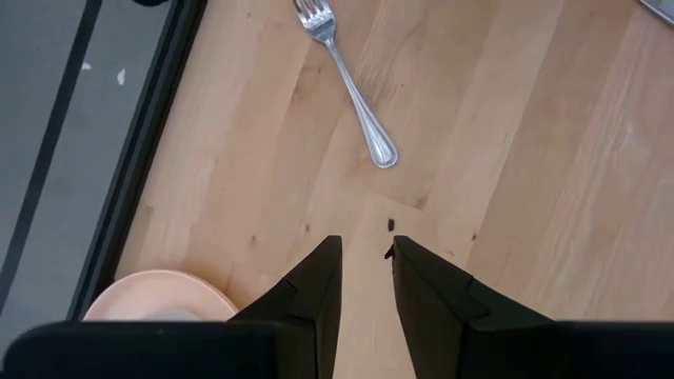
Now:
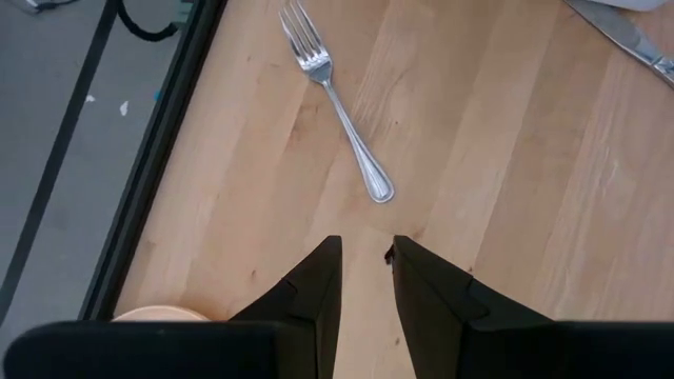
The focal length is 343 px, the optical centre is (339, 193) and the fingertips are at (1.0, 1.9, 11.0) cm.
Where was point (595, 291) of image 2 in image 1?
[599, 260]
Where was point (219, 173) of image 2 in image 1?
[218, 137]
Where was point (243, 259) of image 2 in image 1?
[244, 224]
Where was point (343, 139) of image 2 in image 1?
[346, 102]
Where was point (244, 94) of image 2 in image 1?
[244, 53]
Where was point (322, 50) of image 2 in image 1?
[325, 6]
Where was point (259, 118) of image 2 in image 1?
[259, 79]
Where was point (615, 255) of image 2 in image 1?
[622, 223]
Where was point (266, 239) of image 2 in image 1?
[267, 204]
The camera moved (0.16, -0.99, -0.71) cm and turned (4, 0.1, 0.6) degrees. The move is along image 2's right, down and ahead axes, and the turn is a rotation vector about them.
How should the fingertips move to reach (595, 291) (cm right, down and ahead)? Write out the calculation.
In image 1: (599, 260)
Lens distortion: small
Corrected for the turn = (599, 260) rotated by (-4, -0.1, -0.6) degrees = (603, 282)
Parallax in y = 282 - 291 = -9 px, too small to triangulate
Estimated depth: about 26.1 cm
Right of the camera: about 19.8 cm
Down from the camera: about 7.6 cm
Offset = (right, down, depth) - fingertips = (19.8, 7.6, 26.1) - (1.0, 1.9, 11.0) = (18.8, 5.7, 15.1) cm
Between the fingers? no
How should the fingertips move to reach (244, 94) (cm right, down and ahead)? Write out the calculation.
In image 1: (244, 53)
Lens distortion: small
Corrected for the turn = (244, 53) rotated by (-4, -0.1, -0.6) degrees = (244, 81)
Parallax in y = 81 - 94 = -13 px
Pixels from centre = 81 - 193 = -112 px
Depth = (focal length * move down - pixels from centre * move ahead) / parallax = (343 * (-0.99) - (-112) * (-0.71)) / (-13) = (-339.57 - 79.52) / (-13) = -419.09 / (-13) = 32.2 cm
Right of the camera = (x - centre x) * depth / focal length = (244 - 339) * 32.2 / 343 = -8.9 cm
Down from the camera = (y - centre y) * depth / focal length = (94 - 193) * 32.2 / 343 = -9.3 cm
Offset = (right, down, depth) - fingertips = (-8.9, -9.3, 32.2) - (1.0, 1.9, 11.0) = (-9.9, -11.2, 21.2) cm
Between the fingers? no
